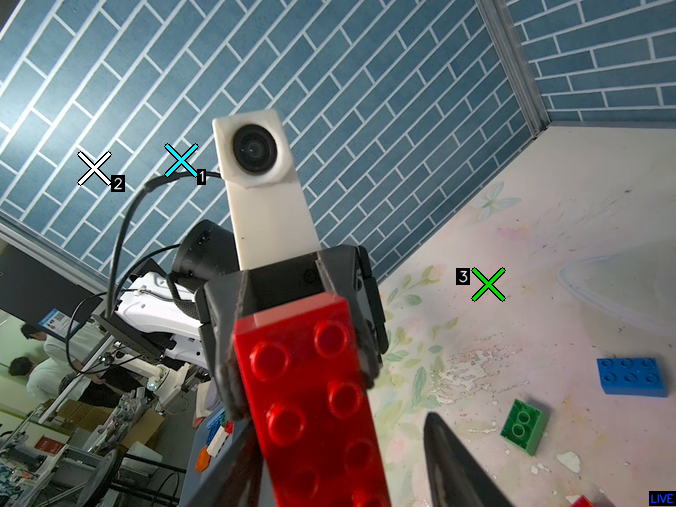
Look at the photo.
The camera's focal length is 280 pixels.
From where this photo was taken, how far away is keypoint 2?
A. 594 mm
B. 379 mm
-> A. 594 mm
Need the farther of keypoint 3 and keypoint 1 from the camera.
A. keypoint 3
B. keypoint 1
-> B. keypoint 1
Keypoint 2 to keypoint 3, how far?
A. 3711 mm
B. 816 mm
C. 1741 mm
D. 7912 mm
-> B. 816 mm
